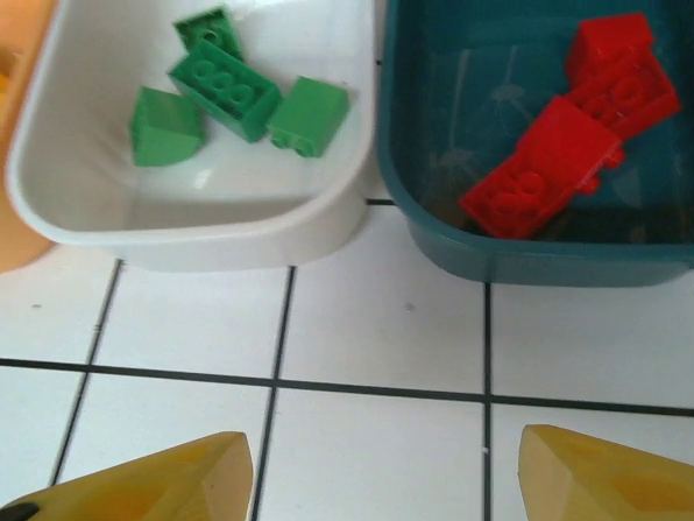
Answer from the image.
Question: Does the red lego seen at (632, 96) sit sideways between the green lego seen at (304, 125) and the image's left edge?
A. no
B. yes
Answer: A

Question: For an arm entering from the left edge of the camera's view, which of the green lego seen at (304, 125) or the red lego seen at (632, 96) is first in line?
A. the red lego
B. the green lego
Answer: B

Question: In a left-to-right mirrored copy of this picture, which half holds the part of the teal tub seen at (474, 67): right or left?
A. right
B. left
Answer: B

